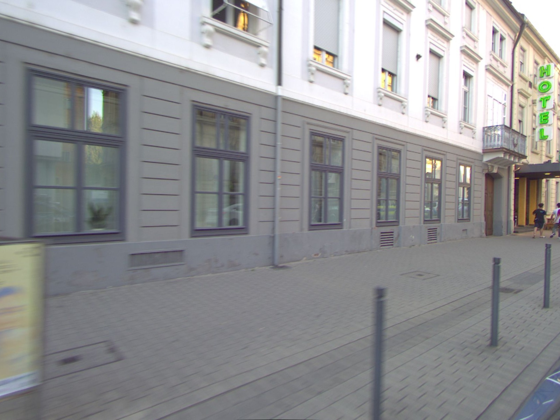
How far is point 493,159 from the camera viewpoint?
55.8ft

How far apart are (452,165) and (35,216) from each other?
14.0 metres

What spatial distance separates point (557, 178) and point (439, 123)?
18169mm

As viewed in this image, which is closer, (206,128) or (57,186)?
(57,186)

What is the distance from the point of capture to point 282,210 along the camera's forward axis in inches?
324

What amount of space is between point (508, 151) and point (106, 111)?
17.3 metres

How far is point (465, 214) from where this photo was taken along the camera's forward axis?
15.3m

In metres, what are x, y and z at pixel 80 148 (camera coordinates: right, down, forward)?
(-3.40, -1.02, 5.90)

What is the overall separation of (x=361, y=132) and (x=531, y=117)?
1726 centimetres

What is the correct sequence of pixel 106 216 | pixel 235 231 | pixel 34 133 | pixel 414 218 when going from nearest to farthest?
pixel 34 133
pixel 106 216
pixel 235 231
pixel 414 218

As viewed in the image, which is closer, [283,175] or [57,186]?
[57,186]

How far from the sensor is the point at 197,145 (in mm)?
6669

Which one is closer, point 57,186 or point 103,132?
point 57,186

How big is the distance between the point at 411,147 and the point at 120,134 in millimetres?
9557

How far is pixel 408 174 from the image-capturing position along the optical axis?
12.0 metres

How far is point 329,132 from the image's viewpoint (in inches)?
364

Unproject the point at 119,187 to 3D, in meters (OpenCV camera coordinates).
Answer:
(-2.68, -0.36, 5.81)

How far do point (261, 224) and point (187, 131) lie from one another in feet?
8.19

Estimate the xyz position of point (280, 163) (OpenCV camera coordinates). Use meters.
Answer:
(0.02, -1.03, 7.94)

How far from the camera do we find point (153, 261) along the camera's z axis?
620cm

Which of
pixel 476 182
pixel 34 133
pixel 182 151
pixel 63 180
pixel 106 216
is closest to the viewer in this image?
pixel 34 133

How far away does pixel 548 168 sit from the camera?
18.5 m

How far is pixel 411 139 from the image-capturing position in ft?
39.4
